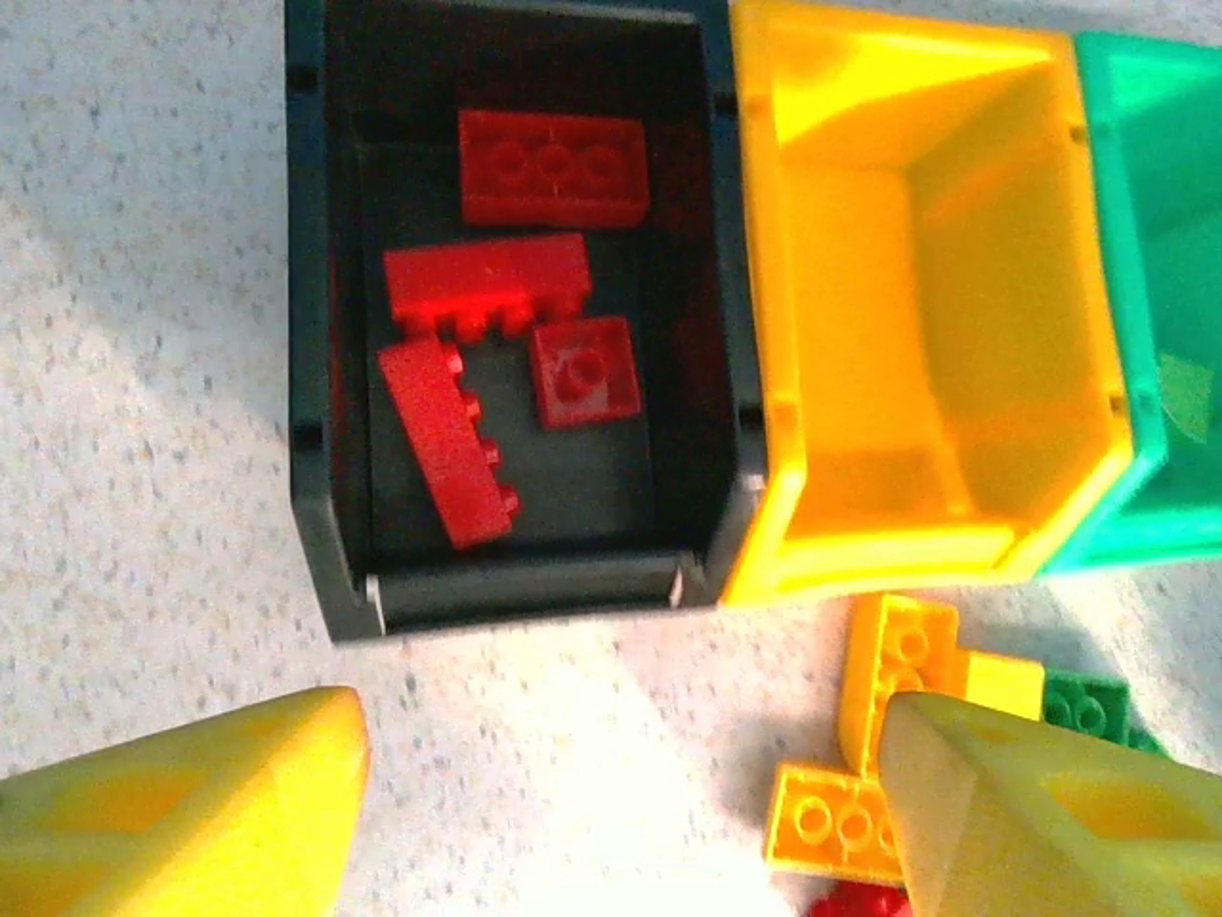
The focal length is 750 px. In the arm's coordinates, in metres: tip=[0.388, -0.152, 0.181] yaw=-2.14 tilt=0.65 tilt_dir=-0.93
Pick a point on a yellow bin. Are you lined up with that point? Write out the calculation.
Yellow bin: pixel (917, 344)
Spot straight below the gripper: (505, 624)
Offset right in the image ≈ 0.167 m
Offset up in the image ≈ 0.106 m
Image right, in the arm's axes = (cos(yaw), sin(yaw)) = (cos(-2.14), sin(-2.14)) = (-0.539, -0.842)
Image up, in the arm's axes = (-sin(yaw), cos(yaw)) = (0.842, -0.539)
Move = offset right * image right + offset up * image up = 0.167 * (-0.539, -0.842) + 0.106 * (0.842, -0.539) = (-0.001, -0.198) m
Target = tip + move = (0.388, -0.152) + (-0.001, -0.198) = (0.387, -0.350) m
Length of the move = sqrt((-0.001)^2 + (-0.198)^2) = 0.198 m
Lined up (within 0.02 m)? 0.198 >= 0.02, so no
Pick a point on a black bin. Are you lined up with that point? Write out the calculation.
Black bin: pixel (306, 383)
Spot straight below the gripper: (505, 624)
Offset right in the image ≈ -0.052 m
Offset up in the image ≈ 0.061 m
Image right, in the arm's axes = (cos(yaw), sin(yaw)) = (cos(-2.14), sin(-2.14)) = (-0.539, -0.842)
Image up, in the arm's axes = (-sin(yaw), cos(yaw)) = (0.842, -0.539)
Move = offset right * image right + offset up * image up = -0.052 * (-0.539, -0.842) + 0.061 * (0.842, -0.539) = (0.079, 0.011) m
Target = tip + move = (0.388, -0.152) + (0.079, 0.011) = (0.467, -0.141) m
Length of the move = sqrt(0.079^2 + 0.011^2) = 0.080 m
Lined up (within 0.02 m)? 0.080 >= 0.02, so no
